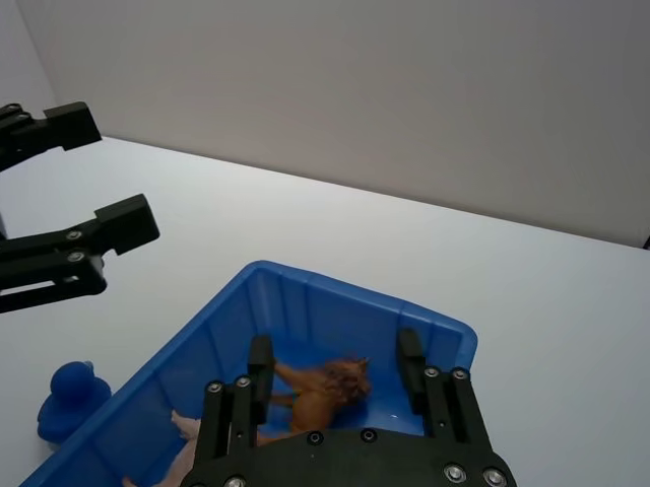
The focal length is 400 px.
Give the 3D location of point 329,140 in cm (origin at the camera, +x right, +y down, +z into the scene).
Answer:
(0.9, -13.8, 53.3)

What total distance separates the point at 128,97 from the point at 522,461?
71.4cm

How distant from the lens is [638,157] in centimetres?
38.7

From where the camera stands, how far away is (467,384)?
0.145 meters

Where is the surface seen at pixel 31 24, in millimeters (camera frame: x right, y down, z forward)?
(-485, -366, 662)

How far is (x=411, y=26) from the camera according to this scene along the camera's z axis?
1.348 ft

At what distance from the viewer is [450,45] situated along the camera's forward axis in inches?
15.94

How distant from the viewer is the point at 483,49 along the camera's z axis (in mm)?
394

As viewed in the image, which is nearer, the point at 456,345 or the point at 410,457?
the point at 410,457

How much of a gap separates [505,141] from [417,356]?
0.358m

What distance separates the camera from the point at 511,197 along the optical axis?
1.531 feet

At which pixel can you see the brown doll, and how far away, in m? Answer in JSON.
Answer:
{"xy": [325, 390], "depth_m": 0.274}

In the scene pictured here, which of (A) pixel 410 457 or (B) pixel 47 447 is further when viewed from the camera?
(B) pixel 47 447

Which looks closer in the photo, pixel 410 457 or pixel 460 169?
pixel 410 457

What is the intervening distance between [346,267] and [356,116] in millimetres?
199

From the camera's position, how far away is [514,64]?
0.390 meters

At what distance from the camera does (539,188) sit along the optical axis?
447 mm

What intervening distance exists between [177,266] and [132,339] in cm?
9.7
